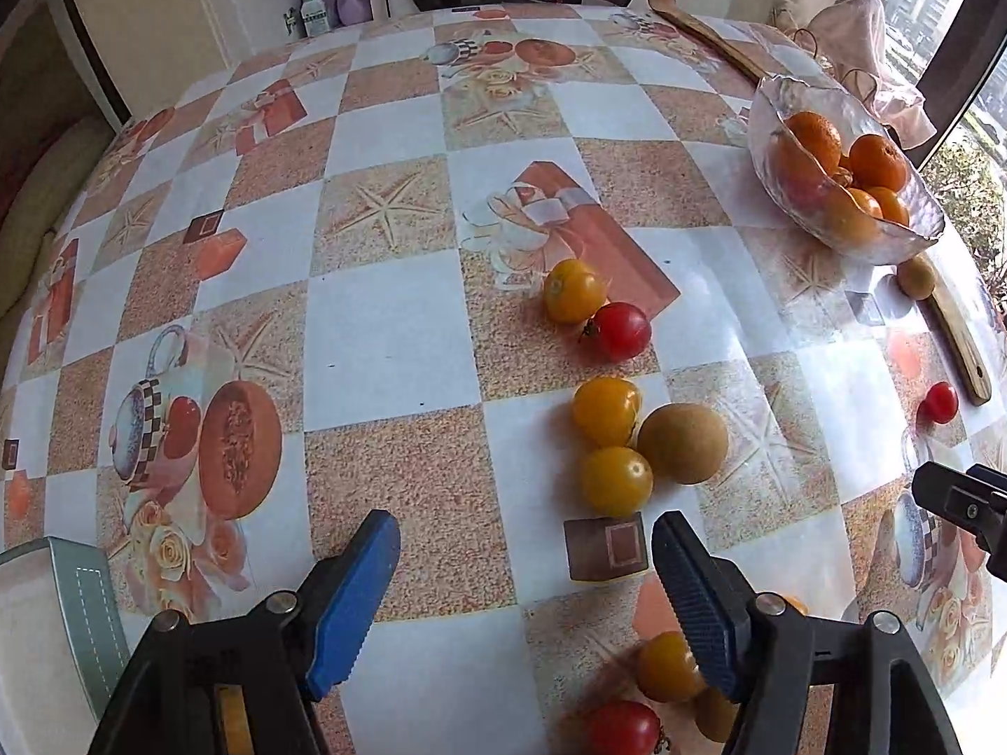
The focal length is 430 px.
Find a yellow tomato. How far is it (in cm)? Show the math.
Position in the image: (574, 291)
Edges: (546, 316), (593, 271)
Size in pixels = sqrt((593 - 546)^2 + (316 - 271)^2) = 65 px
Real size: about 2.2 cm
Distance from the camera = focal length * real size / size in pixels = 430 * 2.2 / 65 = 14.6 cm
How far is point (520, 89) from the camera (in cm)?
20.7
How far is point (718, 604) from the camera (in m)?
0.072
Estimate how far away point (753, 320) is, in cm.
15.7
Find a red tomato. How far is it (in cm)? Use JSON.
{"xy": [622, 733], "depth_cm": 9.2}
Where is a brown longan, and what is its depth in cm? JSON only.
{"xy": [682, 442], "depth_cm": 11.9}
